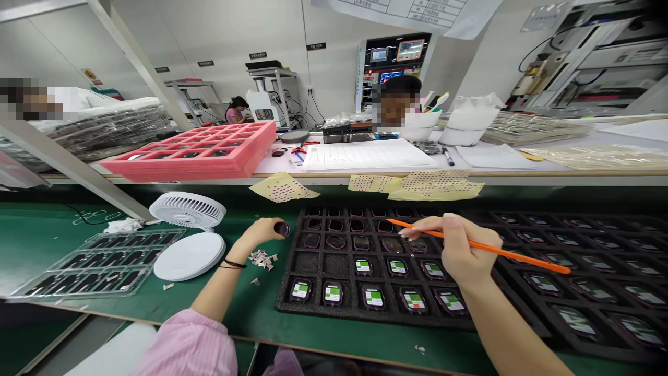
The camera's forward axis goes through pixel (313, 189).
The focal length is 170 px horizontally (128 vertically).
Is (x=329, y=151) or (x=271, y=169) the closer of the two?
(x=271, y=169)

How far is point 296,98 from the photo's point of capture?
2.85m

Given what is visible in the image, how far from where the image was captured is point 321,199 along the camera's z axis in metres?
0.60

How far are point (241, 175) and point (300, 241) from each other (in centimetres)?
27.5

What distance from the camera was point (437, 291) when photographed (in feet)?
1.04

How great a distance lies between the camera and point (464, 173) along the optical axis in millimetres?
339

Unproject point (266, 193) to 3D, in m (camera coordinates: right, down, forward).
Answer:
(-0.131, 0.015, 0.468)

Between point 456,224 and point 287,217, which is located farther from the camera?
point 287,217

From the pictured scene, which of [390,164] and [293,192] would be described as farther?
[293,192]

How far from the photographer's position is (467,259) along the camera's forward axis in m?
0.17

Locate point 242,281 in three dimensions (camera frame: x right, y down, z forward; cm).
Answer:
(-16.7, 29.2, 39.8)

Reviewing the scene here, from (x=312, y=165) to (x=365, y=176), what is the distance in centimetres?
12.9

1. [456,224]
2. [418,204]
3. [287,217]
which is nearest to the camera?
[456,224]

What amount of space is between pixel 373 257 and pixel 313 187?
1.400ft

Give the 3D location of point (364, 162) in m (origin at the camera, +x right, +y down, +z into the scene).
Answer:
(0.124, -0.085, 0.397)

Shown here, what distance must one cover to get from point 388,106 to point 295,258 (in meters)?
0.94

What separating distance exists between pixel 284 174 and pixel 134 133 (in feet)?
2.31

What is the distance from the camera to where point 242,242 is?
334 millimetres

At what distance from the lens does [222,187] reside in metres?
1.20

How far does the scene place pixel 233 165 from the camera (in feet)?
1.12

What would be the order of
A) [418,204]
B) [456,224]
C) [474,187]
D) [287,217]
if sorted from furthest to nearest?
1. [287,217]
2. [418,204]
3. [474,187]
4. [456,224]

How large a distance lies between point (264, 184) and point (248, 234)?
168 millimetres

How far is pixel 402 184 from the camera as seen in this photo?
0.38 metres
